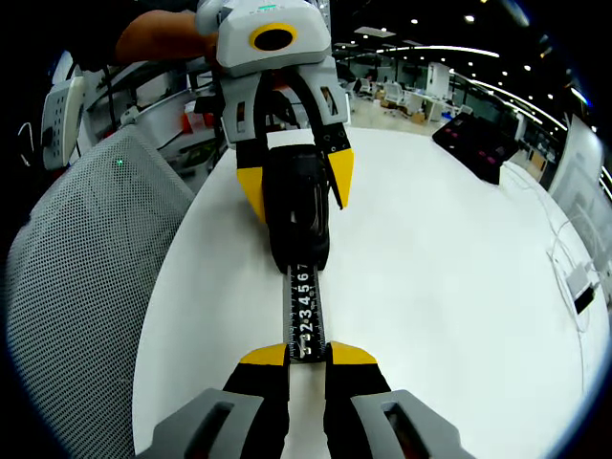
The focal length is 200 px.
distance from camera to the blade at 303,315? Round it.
That's 13 centimeters.
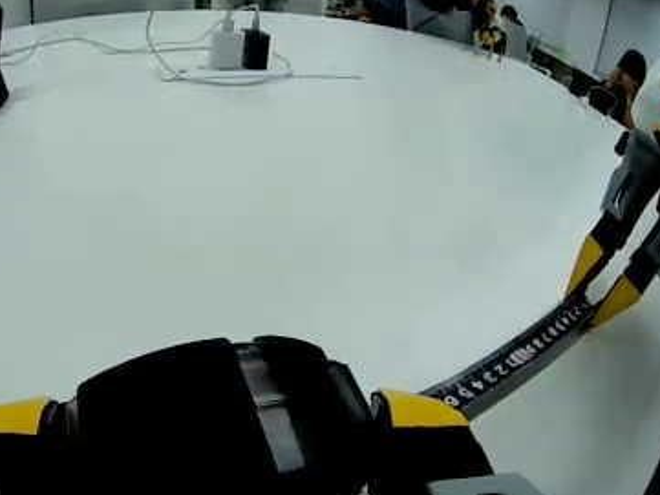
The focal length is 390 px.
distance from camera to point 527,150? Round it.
That's 51 centimeters.
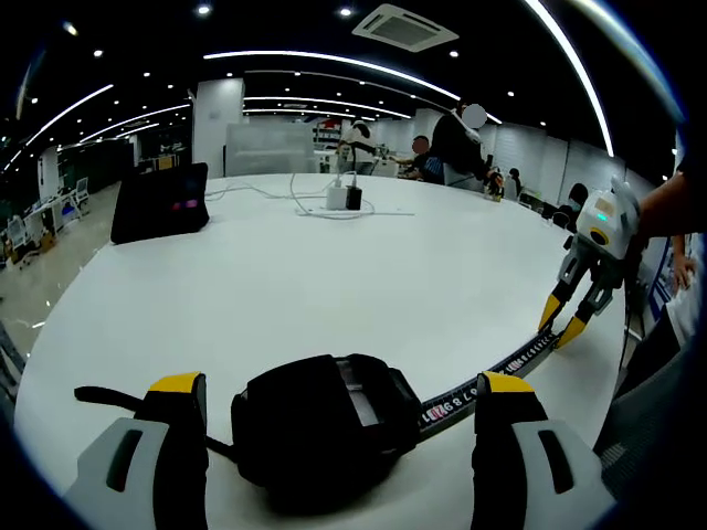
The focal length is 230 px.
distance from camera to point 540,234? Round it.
That's 72 centimeters.
